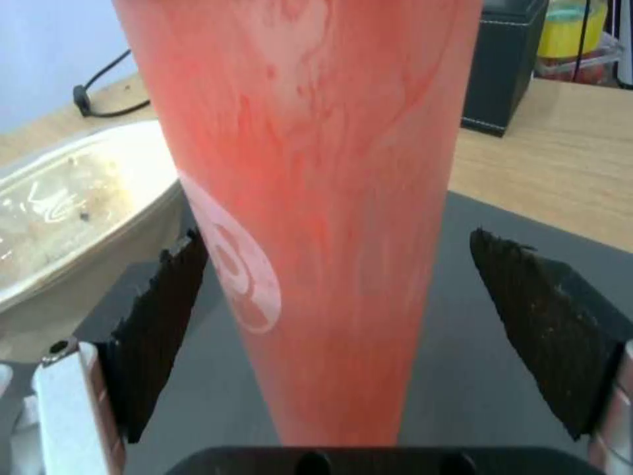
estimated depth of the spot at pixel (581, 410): 78 millimetres
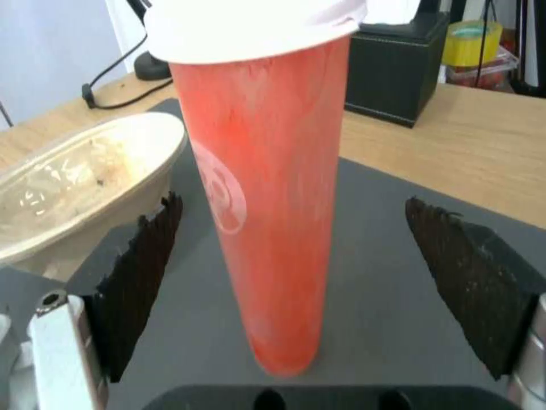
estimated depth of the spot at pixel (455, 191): 301 millimetres
